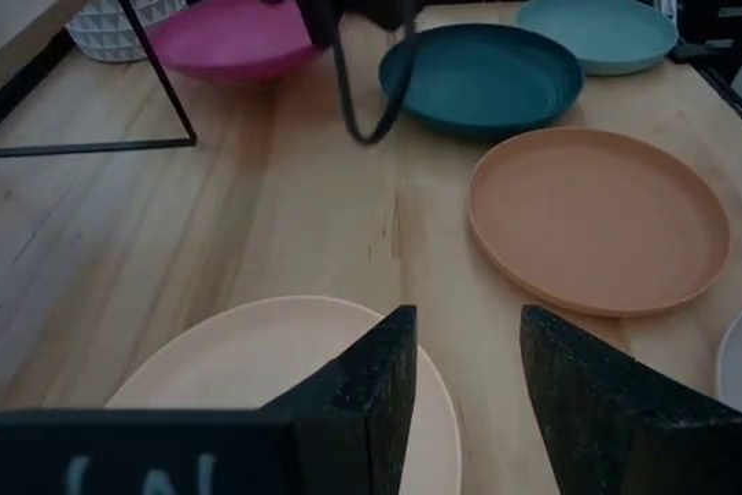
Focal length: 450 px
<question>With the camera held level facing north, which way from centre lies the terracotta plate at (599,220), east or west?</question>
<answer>East.</answer>
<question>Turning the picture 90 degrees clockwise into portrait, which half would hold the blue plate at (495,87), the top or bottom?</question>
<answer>Bottom.</answer>
